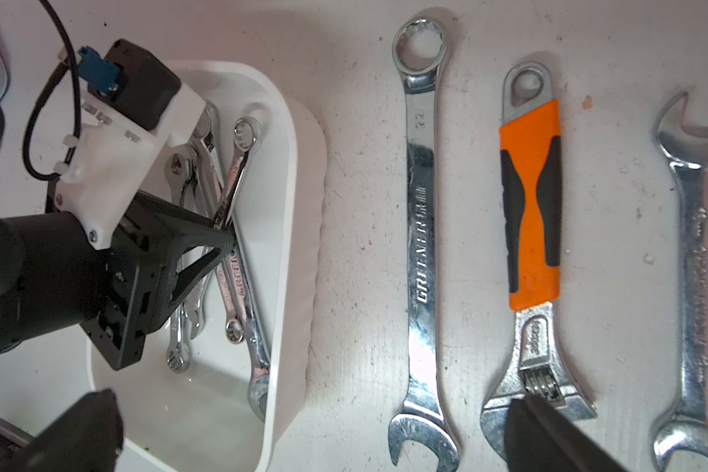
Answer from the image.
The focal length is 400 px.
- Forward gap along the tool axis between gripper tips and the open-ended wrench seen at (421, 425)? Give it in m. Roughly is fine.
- 0.10 m
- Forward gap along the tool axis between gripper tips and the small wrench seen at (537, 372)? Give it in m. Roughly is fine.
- 0.09 m
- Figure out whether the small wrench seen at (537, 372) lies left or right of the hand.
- right
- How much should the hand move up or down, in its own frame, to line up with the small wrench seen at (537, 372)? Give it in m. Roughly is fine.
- 0.09 m down
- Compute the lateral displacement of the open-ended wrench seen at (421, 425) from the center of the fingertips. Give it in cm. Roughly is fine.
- 6 cm right
